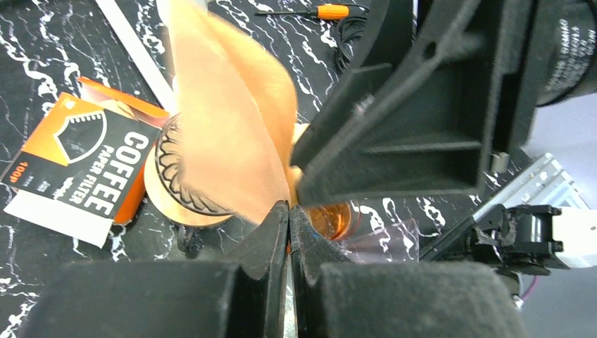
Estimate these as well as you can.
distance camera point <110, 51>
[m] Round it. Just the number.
0.48
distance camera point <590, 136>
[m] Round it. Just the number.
0.56
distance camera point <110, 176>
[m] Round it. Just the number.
0.37
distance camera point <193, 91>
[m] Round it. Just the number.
0.14
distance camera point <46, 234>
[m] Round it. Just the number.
0.38
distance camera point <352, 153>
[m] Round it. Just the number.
0.13
